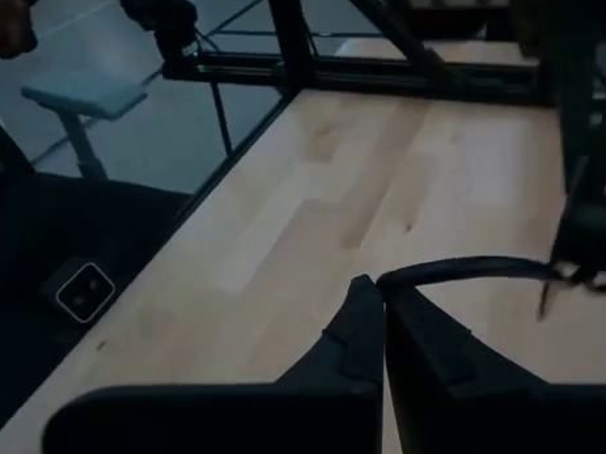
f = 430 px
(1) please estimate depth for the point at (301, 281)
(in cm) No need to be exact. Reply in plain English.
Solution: From the lens, the point at (301, 281) is about 39 cm away.
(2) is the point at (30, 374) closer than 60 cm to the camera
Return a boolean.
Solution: True
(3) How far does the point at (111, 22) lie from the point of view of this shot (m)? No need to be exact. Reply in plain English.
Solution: The point at (111, 22) is at a depth of 3.44 m.
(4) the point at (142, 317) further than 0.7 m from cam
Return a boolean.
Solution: False
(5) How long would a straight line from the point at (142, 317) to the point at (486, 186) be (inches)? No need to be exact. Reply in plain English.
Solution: Measured point to point, the point at (142, 317) and the point at (486, 186) are 14 in apart.
